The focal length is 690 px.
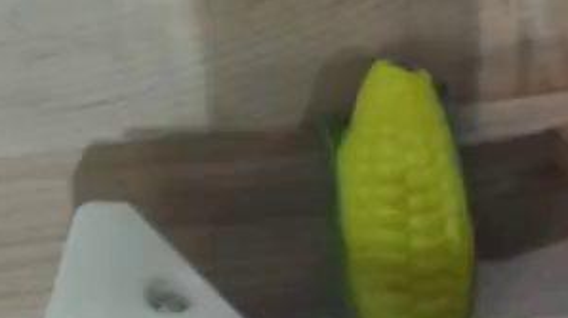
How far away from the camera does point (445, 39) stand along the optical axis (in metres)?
0.185

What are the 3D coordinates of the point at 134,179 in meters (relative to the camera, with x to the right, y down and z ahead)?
(-0.040, 0.006, 0.185)

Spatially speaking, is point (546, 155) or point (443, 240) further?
point (546, 155)

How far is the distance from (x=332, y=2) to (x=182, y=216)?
2.77 inches

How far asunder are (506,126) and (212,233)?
8.8 centimetres

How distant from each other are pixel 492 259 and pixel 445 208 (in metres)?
0.053

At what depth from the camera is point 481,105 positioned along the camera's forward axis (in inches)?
7.62

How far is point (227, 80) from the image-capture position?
0.590 ft

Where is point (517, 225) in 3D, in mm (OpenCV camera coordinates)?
(69, 20, 210)

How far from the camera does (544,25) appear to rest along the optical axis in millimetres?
188

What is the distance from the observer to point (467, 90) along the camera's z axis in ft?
0.627

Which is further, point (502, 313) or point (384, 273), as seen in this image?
point (502, 313)

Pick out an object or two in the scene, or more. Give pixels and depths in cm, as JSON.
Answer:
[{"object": "vegetable", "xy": [405, 221], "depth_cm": 16.7}]

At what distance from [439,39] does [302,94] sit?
0.039m

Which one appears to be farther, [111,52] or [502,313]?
[502,313]

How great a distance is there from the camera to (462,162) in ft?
0.653

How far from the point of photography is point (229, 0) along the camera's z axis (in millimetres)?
172

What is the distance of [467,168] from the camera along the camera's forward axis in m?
0.200
